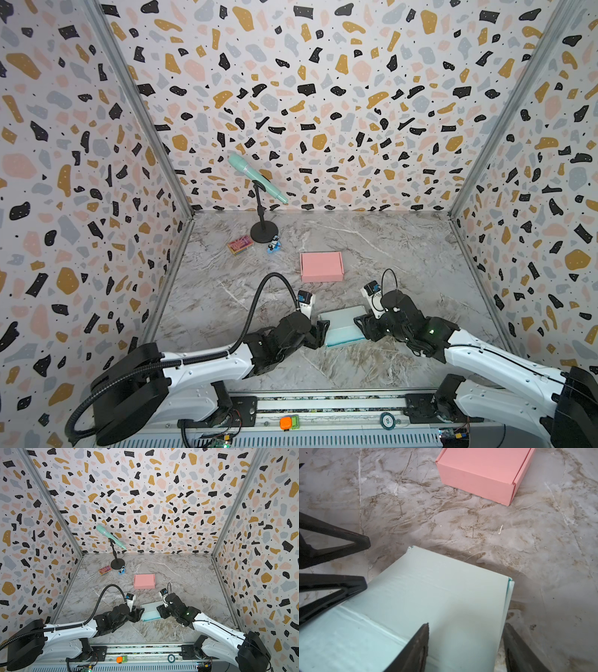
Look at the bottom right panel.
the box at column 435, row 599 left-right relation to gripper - left
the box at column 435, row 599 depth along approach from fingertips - 32 mm
